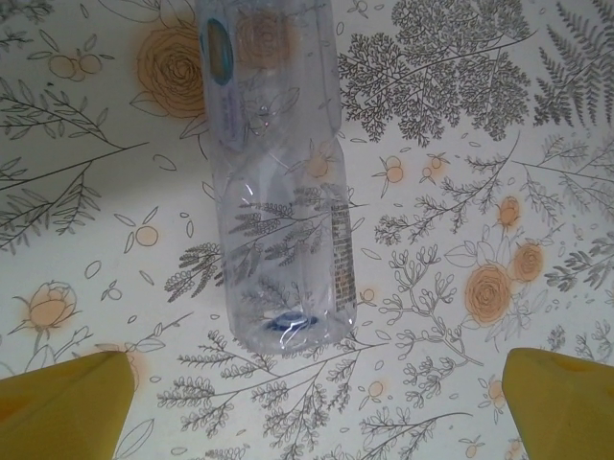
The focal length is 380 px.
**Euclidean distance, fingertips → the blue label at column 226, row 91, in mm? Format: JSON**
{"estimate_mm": 135}

